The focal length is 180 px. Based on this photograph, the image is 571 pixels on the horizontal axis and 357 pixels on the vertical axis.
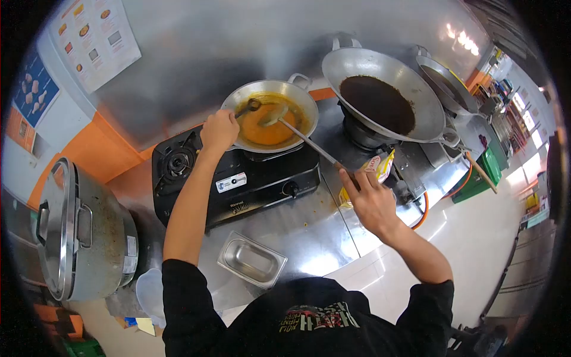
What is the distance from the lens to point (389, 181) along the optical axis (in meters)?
0.69

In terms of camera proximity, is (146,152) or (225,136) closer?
(225,136)

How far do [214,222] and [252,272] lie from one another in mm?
204

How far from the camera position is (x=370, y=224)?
0.29 metres

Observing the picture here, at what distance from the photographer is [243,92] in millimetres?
556

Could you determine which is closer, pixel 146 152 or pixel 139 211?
pixel 139 211

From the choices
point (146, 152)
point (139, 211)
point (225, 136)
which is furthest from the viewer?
point (146, 152)

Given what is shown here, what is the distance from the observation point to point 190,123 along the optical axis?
2.444ft

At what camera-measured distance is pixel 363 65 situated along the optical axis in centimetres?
63.3

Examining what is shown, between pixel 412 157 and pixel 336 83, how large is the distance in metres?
0.50

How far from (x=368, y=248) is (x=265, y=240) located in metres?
0.36

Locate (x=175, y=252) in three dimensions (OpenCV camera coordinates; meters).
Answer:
(-0.182, 0.125, 0.250)

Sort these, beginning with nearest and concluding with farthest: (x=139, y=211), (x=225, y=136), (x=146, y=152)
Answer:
(x=225, y=136)
(x=139, y=211)
(x=146, y=152)

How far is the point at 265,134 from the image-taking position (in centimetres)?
51.7

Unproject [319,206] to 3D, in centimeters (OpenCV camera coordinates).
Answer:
(12.4, 9.8, 61.5)

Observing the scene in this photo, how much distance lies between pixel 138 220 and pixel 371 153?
107.2 centimetres

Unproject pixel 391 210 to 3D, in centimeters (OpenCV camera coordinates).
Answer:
(18.8, 5.7, 27.7)

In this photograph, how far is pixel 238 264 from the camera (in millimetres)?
528

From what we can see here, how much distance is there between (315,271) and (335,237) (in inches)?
5.10

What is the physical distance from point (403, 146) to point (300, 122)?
1.673 ft

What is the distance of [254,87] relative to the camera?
57.1cm

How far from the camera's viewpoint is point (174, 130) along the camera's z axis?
29.13 inches
